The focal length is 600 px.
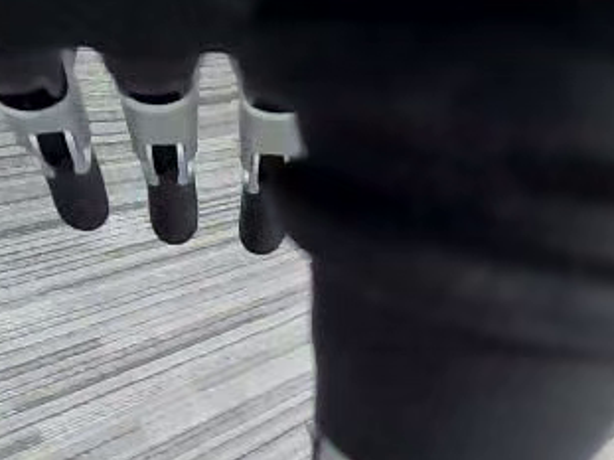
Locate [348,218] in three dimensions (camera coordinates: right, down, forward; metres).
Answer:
(0.004, -0.001, 0.061)

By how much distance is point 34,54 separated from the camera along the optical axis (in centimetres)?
7.7

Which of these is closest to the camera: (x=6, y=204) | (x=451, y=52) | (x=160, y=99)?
(x=451, y=52)

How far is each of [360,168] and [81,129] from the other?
86 millimetres

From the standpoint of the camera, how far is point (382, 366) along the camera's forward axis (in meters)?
0.065

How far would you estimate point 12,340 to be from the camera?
522 millimetres

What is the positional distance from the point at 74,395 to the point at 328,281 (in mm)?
542

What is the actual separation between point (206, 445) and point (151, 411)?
0.072 m

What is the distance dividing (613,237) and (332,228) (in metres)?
0.025

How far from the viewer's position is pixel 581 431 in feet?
0.212

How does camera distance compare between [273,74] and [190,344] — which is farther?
[190,344]

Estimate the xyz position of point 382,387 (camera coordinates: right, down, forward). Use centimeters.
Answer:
(0.9, 1.8, 6.6)

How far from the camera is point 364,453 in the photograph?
0.093 meters

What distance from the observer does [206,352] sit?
641 mm

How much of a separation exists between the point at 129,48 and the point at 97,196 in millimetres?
101

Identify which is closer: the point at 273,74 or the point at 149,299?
the point at 273,74

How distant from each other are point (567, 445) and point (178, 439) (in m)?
0.574

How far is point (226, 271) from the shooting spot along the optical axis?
2.287 feet

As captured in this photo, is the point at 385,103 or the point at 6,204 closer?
the point at 385,103

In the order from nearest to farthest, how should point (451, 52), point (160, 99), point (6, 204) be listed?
point (451, 52) < point (160, 99) < point (6, 204)

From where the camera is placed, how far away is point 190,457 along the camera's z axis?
58.2cm

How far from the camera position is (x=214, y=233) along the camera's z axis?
70.8 cm

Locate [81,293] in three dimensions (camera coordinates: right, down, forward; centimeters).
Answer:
(-22.7, 6.2, 57.9)
